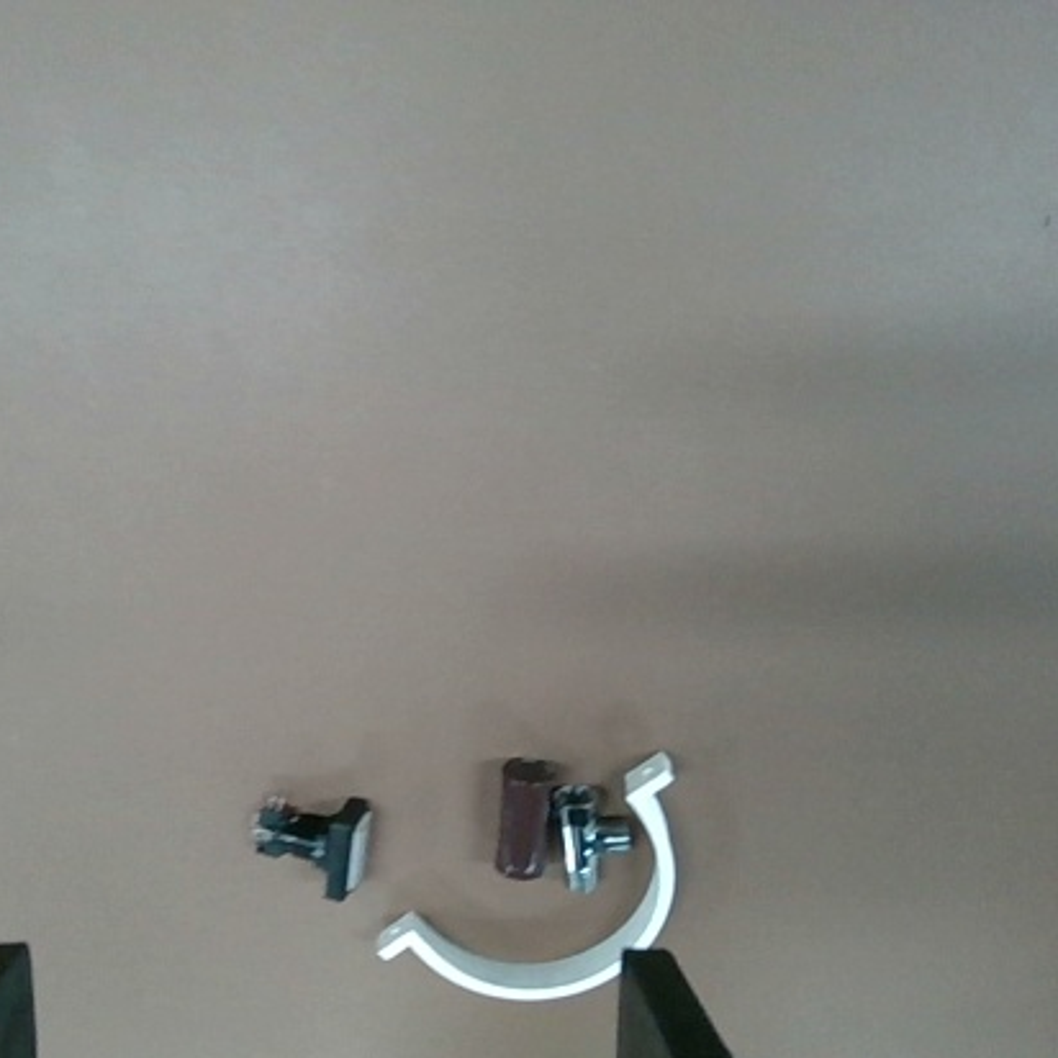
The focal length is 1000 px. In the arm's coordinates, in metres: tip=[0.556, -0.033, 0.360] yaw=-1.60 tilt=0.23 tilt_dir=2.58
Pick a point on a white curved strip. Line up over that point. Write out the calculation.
White curved strip: pixel (496, 977)
Spot straight below the gripper: (450, 546)
Gap right in the image ~ 0.026 m
Gap up in the image ~ -0.256 m
Image right, in the arm's axes = (cos(yaw), sin(yaw)) = (cos(-1.60), sin(-1.60)) = (-0.029, -1.000)
Image up, in the arm's axes = (-sin(yaw), cos(yaw)) = (1.000, -0.029)
Move = gap right * image right + gap up * image up = 0.026 * (-0.029, -1.000) + (-0.256) * (1.000, -0.029) = (-0.257, -0.019) m
Target = tip + move = (0.556, -0.033) + (-0.257, -0.019) = (0.299, -0.052) m
Distance to move = sqrt((-0.257)**2 + (-0.019)**2) = 0.258 m
Lined up before moving (within 0.02 m)? 0.258 >= 0.02, so no
